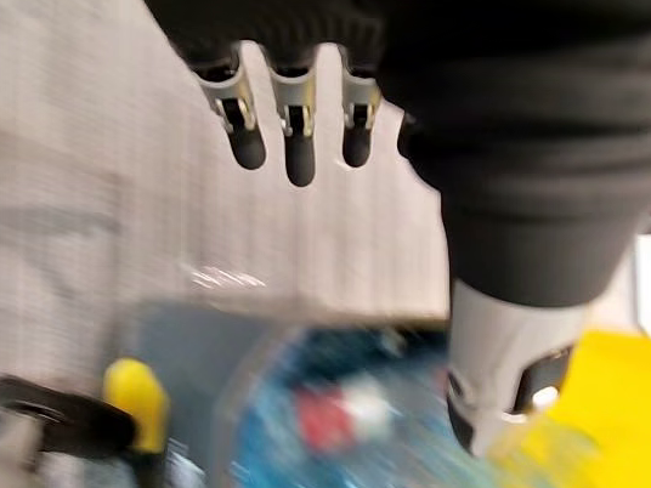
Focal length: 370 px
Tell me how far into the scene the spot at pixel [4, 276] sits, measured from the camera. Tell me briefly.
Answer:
Maybe 18 inches.
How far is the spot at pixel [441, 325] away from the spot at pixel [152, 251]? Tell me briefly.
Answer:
Roughly 18 inches in a straight line.
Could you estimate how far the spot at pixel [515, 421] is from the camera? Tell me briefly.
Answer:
The depth is 3 inches.
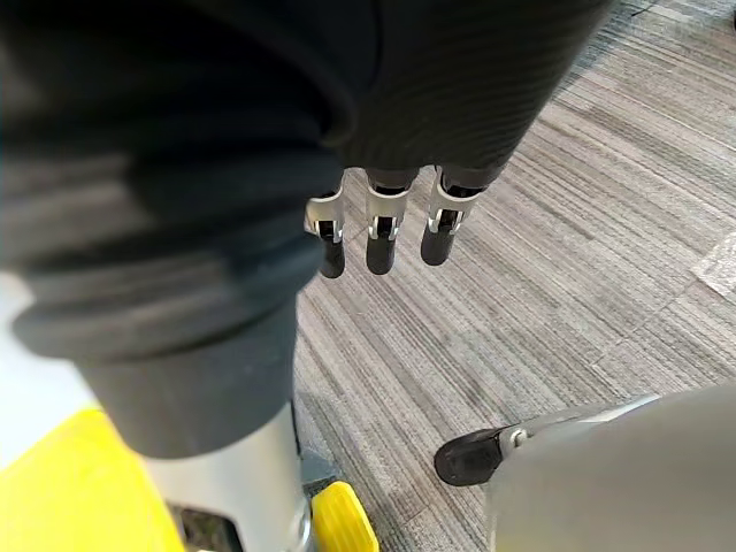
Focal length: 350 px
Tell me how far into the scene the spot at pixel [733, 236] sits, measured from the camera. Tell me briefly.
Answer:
Maybe 20 inches.
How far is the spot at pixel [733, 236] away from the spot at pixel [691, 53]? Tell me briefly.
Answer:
Roughly 15 inches in a straight line.
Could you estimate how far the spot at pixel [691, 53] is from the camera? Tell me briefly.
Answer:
The depth is 24 inches.
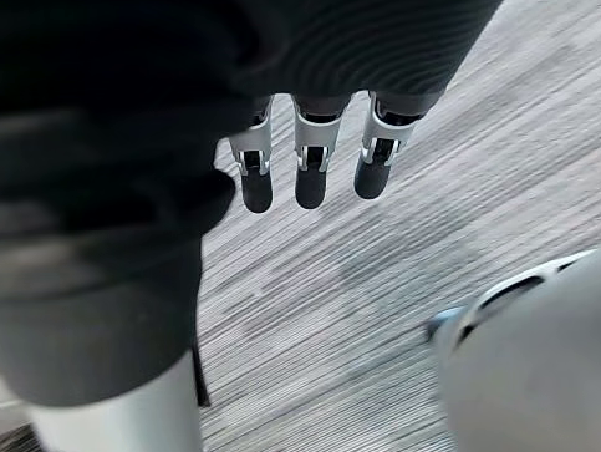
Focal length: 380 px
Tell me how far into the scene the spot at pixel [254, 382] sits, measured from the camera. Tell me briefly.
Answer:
Maybe 26 inches.
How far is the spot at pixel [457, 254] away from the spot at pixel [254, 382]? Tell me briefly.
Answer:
Roughly 16 inches in a straight line.
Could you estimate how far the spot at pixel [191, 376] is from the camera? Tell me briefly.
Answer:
The depth is 3 inches.
